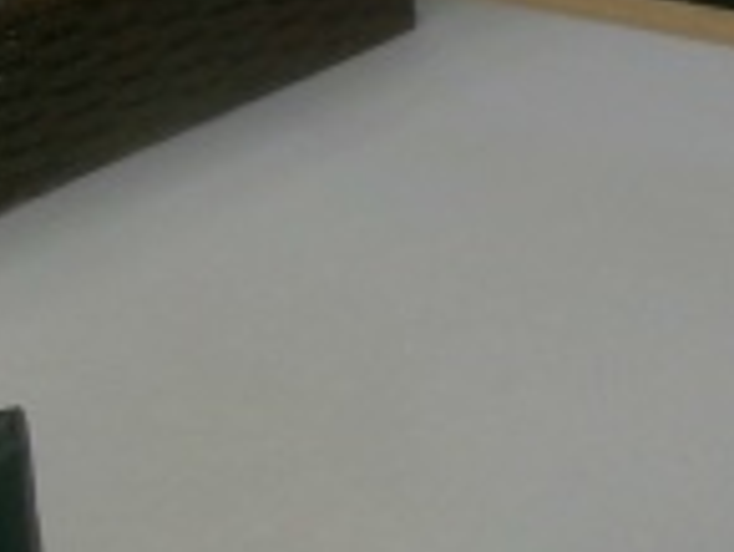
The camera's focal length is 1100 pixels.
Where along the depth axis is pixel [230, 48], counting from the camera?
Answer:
47.4 cm.
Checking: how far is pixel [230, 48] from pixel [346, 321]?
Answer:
Somewhere around 18.5 cm.
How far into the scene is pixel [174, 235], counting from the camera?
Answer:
Depth: 39.1 cm.
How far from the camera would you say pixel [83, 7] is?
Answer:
About 42.3 cm from the camera.
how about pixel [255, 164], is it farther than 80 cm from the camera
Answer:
No
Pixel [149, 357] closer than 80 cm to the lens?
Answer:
Yes
